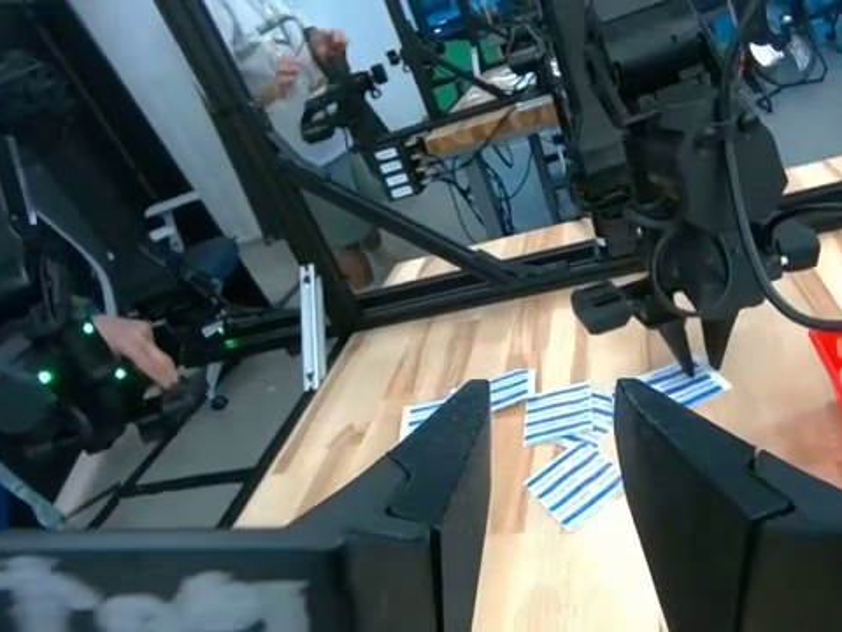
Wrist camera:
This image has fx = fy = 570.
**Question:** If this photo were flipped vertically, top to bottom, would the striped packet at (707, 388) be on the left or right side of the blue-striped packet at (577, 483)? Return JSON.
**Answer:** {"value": "right"}

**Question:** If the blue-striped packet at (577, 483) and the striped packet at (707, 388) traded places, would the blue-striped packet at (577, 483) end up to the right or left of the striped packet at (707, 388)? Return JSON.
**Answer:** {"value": "right"}

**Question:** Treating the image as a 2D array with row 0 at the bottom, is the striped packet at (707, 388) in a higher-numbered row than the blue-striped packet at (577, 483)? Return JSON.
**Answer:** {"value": "yes"}

